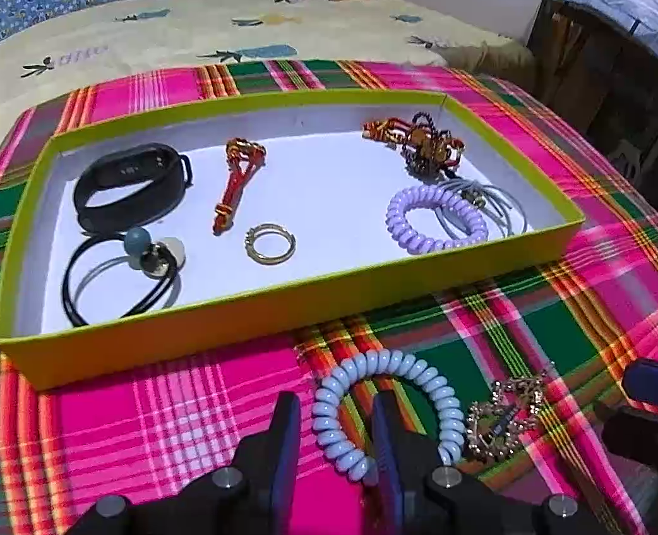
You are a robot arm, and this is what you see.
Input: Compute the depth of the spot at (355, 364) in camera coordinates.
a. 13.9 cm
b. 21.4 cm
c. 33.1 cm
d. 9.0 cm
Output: a
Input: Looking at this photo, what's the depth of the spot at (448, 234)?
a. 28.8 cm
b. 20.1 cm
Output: b
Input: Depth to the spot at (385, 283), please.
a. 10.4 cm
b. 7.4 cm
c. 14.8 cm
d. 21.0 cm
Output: c
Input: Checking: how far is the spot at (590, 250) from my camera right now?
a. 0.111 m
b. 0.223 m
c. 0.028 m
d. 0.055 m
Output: b
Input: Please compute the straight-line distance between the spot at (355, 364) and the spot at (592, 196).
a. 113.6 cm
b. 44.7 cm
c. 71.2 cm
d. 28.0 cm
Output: d
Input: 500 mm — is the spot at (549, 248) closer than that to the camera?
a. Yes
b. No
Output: a
